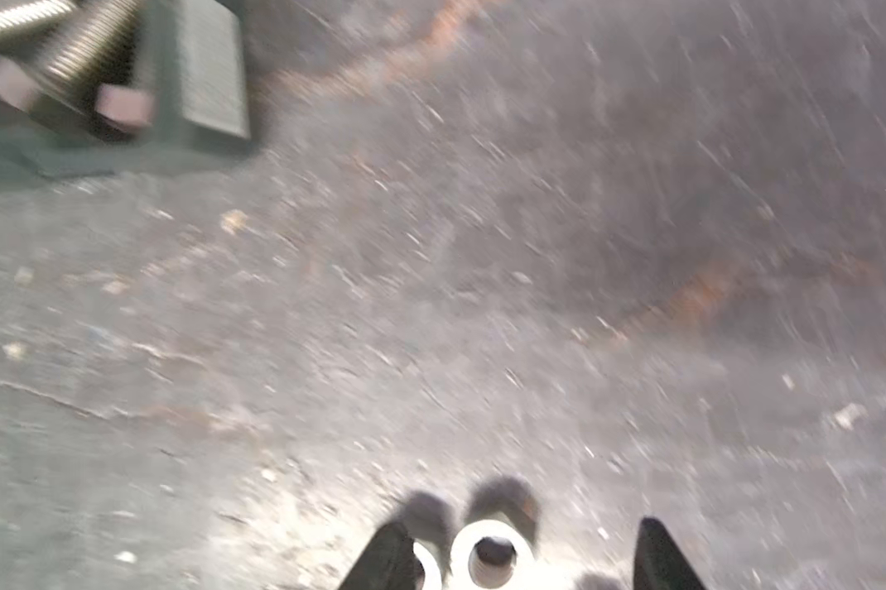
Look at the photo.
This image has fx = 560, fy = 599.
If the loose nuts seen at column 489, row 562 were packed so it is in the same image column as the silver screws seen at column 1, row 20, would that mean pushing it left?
Yes.
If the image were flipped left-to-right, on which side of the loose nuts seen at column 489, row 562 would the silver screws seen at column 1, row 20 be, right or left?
Right.
